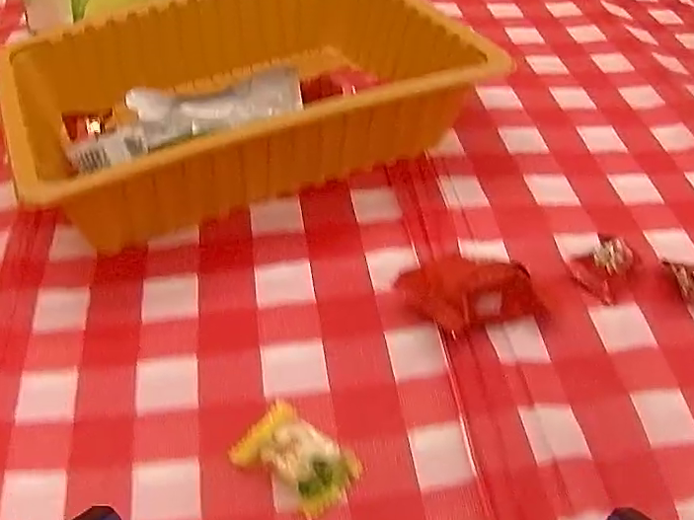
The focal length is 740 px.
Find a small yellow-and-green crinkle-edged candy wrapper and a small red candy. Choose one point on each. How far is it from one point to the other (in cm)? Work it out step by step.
Small yellow-and-green crinkle-edged candy wrapper: at (309, 461), depth ~ 27.8 cm
Small red candy: at (457, 292), depth ~ 31.8 cm
Gap across the image ~ 9.1 cm
Depth gap = 31.8 - 27.8 = 4.0 cm
Distance = sqrt(gap across the image**2 + depth gap**2) = sqrt(9.1**2 + 4.0**2) = 9.9 cm
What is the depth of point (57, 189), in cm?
31.2
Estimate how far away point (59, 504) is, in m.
0.274
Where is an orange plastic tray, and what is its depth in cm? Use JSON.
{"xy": [325, 16], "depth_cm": 51.9}
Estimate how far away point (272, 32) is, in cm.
50.9
